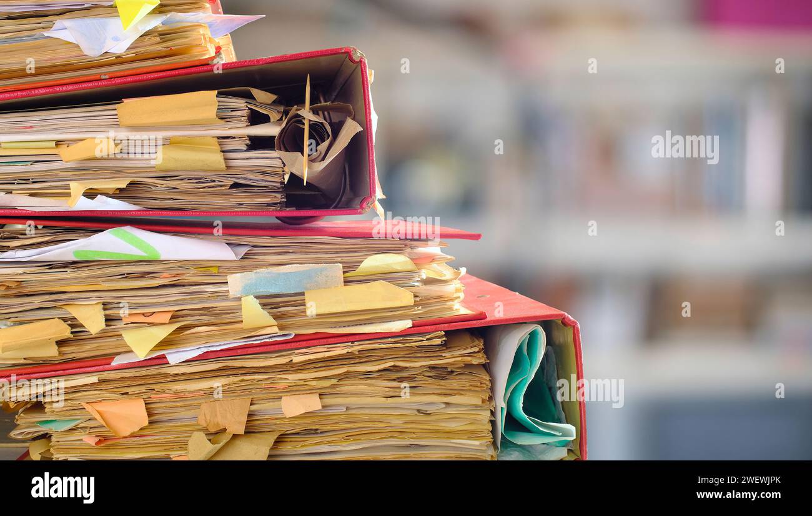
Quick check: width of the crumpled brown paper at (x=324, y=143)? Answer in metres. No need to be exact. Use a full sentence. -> Side to side, the width of the crumpled brown paper at (x=324, y=143) is about 0.04 m.
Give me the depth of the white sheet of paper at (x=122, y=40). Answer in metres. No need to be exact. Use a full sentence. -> The distance from the camera to the white sheet of paper at (x=122, y=40) is 0.32 m.
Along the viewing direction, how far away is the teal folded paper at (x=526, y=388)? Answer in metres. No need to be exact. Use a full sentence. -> From where the picture was taken, the teal folded paper at (x=526, y=388) is about 0.38 m away.
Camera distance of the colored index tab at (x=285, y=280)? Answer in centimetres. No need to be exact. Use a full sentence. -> The distance between the lens and the colored index tab at (x=285, y=280) is 33 cm.
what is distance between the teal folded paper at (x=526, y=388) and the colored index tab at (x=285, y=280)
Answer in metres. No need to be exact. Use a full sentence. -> The vector from the teal folded paper at (x=526, y=388) to the colored index tab at (x=285, y=280) has a length of 0.14 m.
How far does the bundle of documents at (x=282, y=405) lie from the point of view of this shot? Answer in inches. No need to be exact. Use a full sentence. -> The z-distance from the camera to the bundle of documents at (x=282, y=405) is 13 in.
